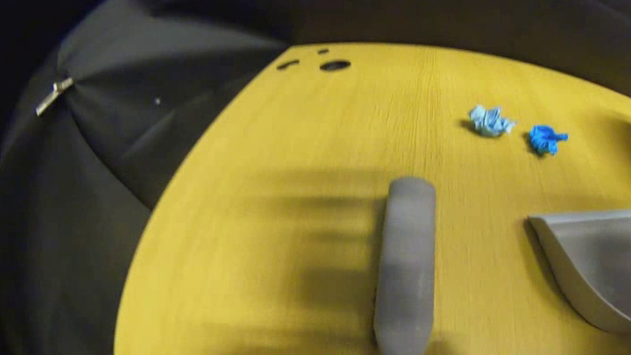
Are the camera and the wooden desktop @ (272, 203) separated by more than 10 centimeters? (Y/N)
Answer:
Y.
What's the camera's distance to the surface at (279, 251)?
Answer:
23 centimeters.
What's the depth to the surface at (267, 307)?
Answer:
20 centimeters.
